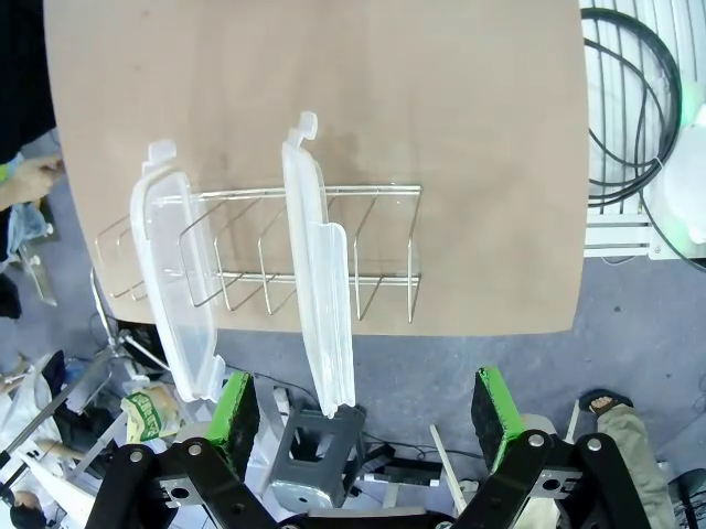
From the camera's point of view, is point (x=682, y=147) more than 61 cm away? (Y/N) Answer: N.
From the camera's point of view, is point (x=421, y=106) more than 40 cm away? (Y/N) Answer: N.
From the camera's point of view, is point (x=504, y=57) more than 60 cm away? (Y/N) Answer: N.
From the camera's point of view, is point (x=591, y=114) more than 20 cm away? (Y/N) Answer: Y.
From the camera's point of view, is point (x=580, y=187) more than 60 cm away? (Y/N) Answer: N.
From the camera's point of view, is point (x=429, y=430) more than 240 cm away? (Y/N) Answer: N.
